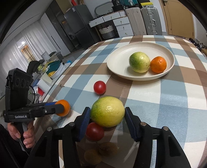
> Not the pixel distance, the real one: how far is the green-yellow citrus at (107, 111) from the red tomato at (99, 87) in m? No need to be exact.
0.08 metres
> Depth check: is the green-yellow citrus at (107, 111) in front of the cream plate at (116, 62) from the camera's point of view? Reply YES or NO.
YES
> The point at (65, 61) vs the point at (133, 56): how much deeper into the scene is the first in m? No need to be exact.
1.46 metres
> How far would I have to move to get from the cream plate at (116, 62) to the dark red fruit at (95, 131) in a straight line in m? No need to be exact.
0.20 metres
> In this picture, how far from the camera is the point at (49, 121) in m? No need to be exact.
0.19 metres
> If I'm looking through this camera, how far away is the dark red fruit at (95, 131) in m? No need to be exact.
0.11 metres
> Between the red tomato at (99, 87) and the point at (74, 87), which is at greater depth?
The point at (74, 87)
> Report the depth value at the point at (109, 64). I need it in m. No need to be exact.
0.22 metres
